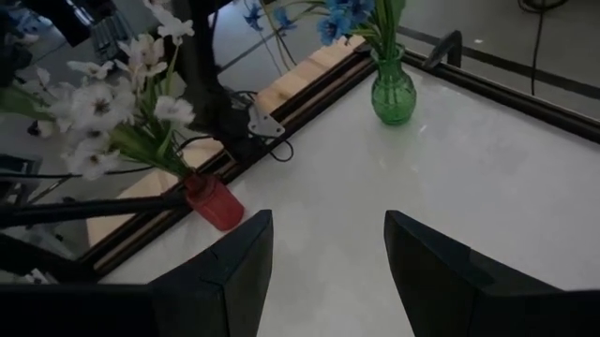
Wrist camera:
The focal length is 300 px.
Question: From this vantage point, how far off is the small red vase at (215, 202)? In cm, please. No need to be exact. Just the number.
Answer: 46

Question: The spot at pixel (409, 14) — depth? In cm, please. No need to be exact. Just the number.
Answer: 221

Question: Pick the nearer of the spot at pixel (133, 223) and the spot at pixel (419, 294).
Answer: spot at pixel (419, 294)

